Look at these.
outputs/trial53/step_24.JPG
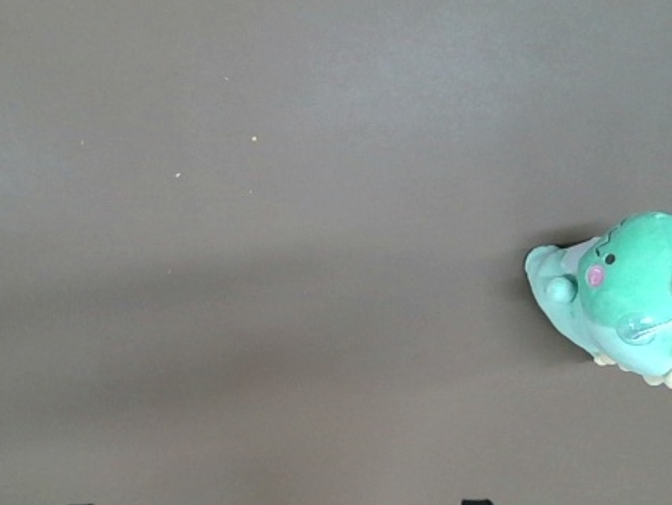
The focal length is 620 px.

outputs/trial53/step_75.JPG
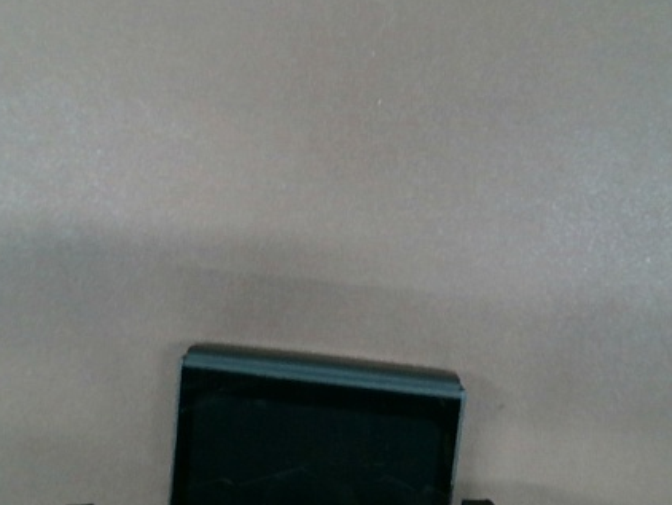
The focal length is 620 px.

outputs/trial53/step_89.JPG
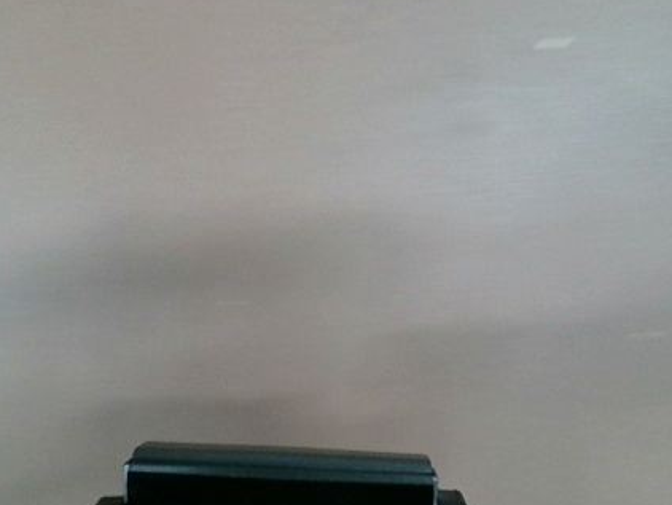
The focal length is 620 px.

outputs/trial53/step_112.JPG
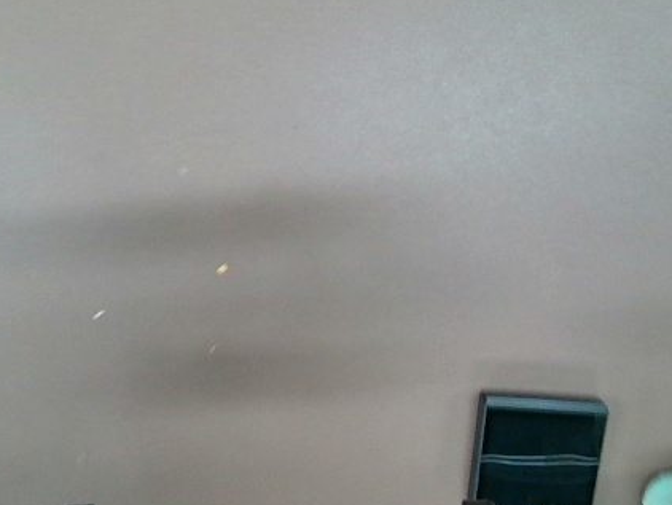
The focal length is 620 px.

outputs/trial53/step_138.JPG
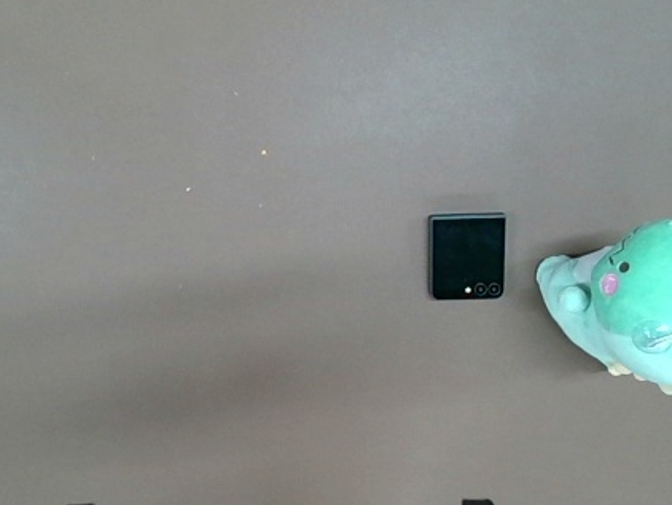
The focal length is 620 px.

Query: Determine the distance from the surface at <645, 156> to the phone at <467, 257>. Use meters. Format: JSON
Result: {"result_m": 0.19}
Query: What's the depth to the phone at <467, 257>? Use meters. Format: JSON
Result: {"result_m": 0.60}
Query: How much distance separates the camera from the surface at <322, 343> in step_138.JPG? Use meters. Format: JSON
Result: {"result_m": 0.63}
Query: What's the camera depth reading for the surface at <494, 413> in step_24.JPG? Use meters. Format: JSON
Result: {"result_m": 0.64}
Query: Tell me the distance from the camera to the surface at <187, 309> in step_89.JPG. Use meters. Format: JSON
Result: {"result_m": 0.25}
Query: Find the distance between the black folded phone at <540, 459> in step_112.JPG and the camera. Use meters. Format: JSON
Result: {"result_m": 0.37}
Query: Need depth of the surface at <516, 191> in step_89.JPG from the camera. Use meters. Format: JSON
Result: {"result_m": 0.24}
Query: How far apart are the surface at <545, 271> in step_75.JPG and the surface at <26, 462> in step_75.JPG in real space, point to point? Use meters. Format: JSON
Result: {"result_m": 0.16}
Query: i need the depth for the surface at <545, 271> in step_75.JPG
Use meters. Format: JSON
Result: {"result_m": 0.16}
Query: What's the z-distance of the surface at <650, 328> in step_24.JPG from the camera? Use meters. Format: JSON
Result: {"result_m": 0.45}
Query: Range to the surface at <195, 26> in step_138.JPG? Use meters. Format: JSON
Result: {"result_m": 0.59}
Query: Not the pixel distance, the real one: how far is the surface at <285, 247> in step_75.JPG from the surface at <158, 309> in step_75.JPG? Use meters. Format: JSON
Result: {"result_m": 0.04}
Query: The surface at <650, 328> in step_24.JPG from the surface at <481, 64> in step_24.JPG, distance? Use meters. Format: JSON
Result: {"result_m": 0.28}
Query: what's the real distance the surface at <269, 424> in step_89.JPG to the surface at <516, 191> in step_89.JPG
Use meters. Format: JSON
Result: {"result_m": 0.13}
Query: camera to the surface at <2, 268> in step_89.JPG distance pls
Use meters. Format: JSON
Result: {"result_m": 0.25}
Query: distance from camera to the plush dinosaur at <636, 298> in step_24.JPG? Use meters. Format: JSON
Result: {"result_m": 0.45}
